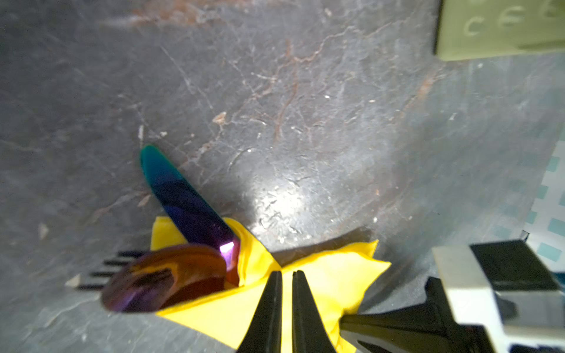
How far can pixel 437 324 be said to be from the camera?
0.505 feet

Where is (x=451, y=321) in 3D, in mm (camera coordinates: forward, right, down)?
(153, 128, 110)

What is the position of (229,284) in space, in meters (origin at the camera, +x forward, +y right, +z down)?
(0.107, -0.030, 0.057)

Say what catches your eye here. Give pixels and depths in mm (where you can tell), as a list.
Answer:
- knife (183, 199): 91 mm
- fork (107, 275)
- green basket (489, 30): 113 mm
- round spoon (162, 278)

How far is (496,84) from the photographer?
0.652 ft

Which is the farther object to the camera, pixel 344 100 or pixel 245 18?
pixel 344 100

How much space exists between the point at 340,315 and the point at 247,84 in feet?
0.636

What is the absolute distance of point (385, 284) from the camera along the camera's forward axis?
0.209 metres

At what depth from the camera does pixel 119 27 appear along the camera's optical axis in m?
0.068

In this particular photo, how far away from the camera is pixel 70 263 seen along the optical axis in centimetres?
8.1

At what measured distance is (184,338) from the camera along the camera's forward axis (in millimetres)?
116

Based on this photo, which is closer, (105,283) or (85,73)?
(85,73)

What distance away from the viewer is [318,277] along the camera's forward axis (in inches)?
5.82

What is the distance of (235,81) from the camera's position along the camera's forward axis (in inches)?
3.54

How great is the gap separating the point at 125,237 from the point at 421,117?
0.204 meters

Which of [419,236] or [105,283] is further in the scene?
[419,236]

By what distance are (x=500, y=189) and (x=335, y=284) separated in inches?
12.24

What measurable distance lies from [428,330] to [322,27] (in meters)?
0.214
